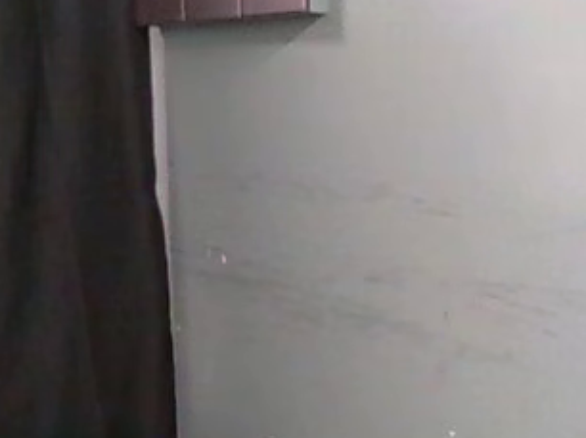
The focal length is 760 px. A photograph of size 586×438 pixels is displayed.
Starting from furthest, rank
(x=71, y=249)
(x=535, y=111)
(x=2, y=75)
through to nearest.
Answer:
(x=71, y=249) > (x=2, y=75) > (x=535, y=111)

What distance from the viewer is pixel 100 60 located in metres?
0.946

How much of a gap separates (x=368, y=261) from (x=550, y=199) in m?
0.209

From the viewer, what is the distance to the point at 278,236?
0.916 meters

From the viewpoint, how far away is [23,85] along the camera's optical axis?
916 millimetres

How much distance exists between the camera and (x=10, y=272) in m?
0.949

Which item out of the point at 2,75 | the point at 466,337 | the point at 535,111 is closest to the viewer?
the point at 535,111

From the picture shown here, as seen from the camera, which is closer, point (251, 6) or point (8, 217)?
point (251, 6)

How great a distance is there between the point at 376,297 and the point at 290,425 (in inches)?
8.87

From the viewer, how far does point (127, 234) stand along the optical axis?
0.988 m

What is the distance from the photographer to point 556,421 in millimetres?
746

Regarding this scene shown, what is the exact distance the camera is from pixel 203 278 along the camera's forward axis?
3.294 ft

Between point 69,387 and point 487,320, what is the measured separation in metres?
0.571

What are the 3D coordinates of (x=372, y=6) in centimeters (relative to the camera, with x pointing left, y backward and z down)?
(-8.0, -79.5, -21.8)

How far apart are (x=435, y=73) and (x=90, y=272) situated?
0.516 m

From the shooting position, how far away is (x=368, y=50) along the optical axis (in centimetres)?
80.6

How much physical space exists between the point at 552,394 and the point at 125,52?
636mm

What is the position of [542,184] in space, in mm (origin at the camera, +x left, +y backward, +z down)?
(-229, -721, -31)

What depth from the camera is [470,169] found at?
760 mm

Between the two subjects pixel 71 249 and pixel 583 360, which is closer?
pixel 583 360

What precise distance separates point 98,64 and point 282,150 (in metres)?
0.265

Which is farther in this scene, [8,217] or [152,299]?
[152,299]

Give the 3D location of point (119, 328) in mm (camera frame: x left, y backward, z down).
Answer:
(237, -1008, 149)
